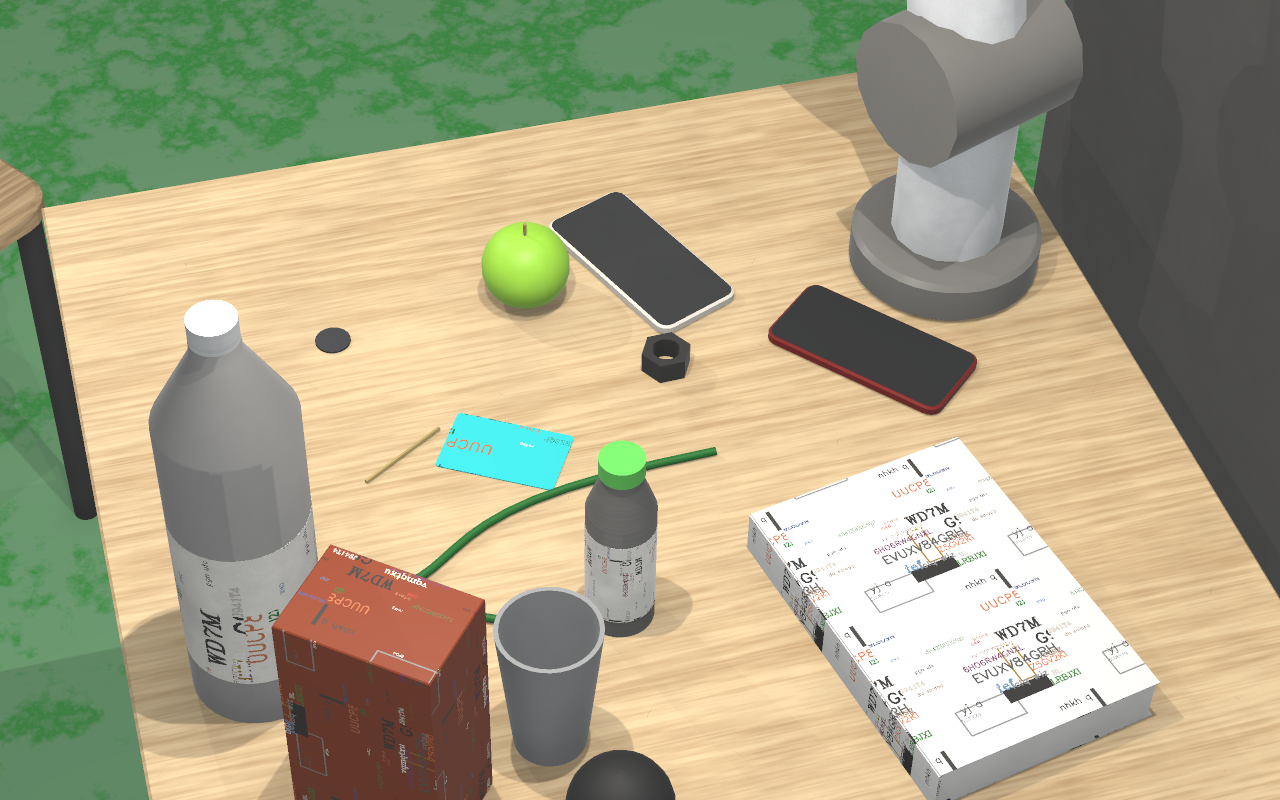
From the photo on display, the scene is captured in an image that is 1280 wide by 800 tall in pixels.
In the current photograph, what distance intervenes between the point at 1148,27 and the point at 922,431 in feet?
1.329

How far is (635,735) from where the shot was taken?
5.217ft

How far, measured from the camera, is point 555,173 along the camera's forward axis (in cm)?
197.6

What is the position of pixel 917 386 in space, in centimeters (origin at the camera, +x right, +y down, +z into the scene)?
(19.9, -1.0, 180.4)

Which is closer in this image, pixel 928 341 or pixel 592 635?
pixel 592 635

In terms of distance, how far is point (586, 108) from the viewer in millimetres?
3343

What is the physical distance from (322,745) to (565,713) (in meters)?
0.150

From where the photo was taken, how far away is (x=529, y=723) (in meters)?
1.538

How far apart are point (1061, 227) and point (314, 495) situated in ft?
2.581

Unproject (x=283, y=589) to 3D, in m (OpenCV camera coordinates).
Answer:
(-0.215, 0.114, 1.514)

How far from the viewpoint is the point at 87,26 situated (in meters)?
3.450

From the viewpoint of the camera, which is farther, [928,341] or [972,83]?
[928,341]

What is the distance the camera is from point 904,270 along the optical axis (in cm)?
185.1

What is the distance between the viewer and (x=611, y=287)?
6.160 ft

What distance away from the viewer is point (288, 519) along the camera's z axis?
148.0 cm

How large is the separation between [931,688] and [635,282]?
443 mm

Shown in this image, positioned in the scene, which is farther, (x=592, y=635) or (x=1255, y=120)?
(x=1255, y=120)
